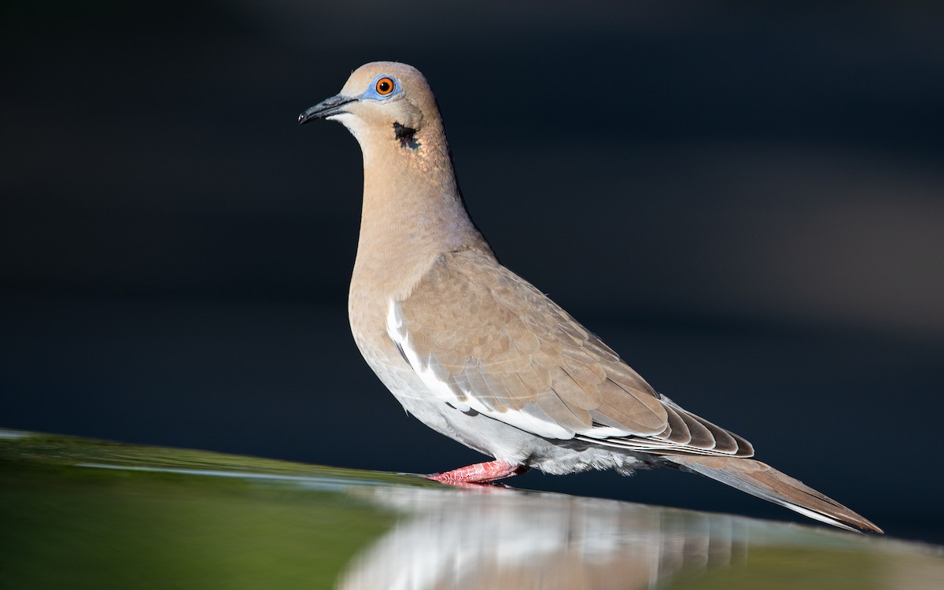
Give an estimate of the overall length of the white-winged dove. I need it in cm. Answer in JSON.
Answer:
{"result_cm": 27.0}
Give me the range from the camera to the white-winged dove. I need it in cm. Answer in JSON.
Answer:
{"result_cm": 57.8}
